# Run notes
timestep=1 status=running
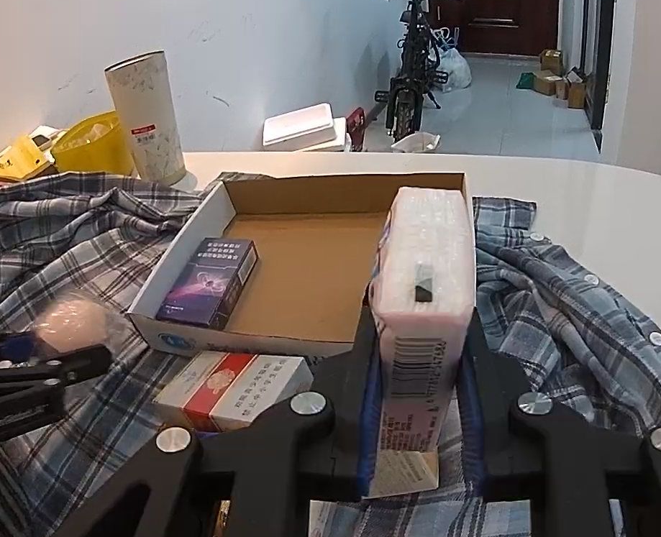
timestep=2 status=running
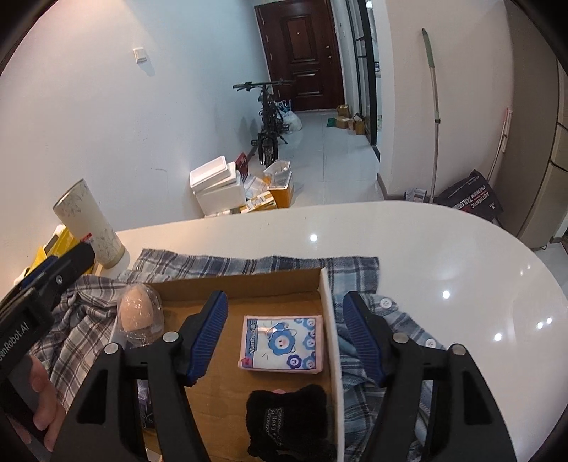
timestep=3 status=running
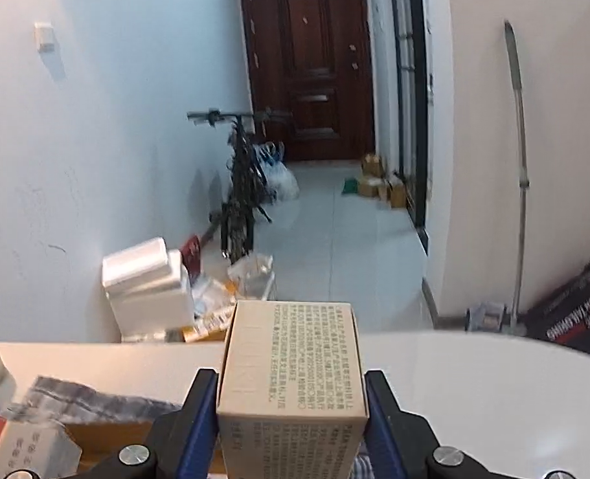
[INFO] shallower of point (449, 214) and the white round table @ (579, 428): the white round table @ (579, 428)
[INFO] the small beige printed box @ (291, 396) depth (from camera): 10.2 cm
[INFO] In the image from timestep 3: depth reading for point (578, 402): 28.8 cm
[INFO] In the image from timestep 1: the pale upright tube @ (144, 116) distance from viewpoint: 48.5 cm
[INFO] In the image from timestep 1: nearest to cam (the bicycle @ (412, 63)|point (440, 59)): the bicycle @ (412, 63)
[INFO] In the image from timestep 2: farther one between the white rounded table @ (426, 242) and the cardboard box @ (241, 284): the white rounded table
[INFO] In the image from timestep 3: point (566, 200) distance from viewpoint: 122.4 cm
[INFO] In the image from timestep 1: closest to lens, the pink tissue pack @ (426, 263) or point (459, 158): the pink tissue pack @ (426, 263)
